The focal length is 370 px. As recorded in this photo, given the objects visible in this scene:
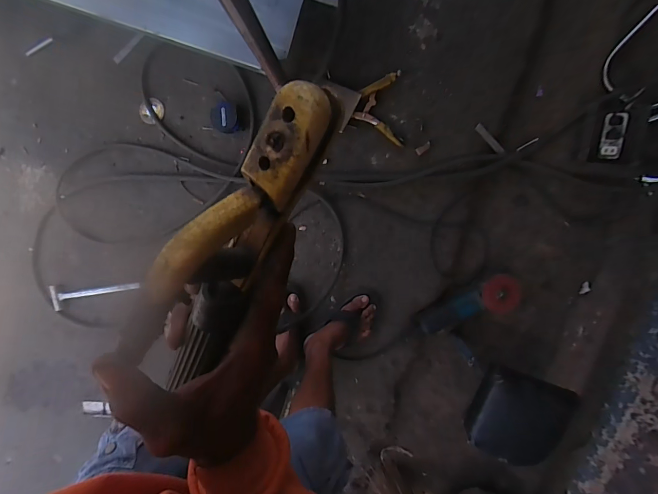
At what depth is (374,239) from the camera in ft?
3.307

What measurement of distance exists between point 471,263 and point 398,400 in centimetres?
45.5

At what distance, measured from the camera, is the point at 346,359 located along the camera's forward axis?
1.033 metres

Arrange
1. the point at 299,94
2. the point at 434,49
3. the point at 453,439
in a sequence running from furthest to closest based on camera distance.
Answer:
the point at 453,439 → the point at 434,49 → the point at 299,94

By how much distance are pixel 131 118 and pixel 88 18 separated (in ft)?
0.888

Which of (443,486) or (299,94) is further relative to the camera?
(443,486)

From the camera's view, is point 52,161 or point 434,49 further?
point 52,161

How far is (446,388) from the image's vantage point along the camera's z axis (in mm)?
1139

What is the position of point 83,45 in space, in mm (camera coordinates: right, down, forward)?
(-658, -540, 935)

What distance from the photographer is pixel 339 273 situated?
1.008m

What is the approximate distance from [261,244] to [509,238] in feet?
3.278

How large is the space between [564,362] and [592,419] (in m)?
0.149

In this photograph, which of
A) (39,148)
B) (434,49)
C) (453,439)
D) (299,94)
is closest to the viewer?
(299,94)

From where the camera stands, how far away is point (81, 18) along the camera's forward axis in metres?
0.915

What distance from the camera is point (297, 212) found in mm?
997

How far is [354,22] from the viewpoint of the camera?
3.011 ft

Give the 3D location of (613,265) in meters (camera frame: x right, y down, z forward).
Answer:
(0.755, 0.048, 1.030)

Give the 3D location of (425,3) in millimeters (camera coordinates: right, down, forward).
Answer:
(232, -590, 895)

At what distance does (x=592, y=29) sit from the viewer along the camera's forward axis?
0.929m

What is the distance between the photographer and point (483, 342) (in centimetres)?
104.6

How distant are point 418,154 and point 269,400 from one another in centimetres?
76.9

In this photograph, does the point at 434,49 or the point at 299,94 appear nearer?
the point at 299,94

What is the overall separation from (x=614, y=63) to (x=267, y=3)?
0.833 metres
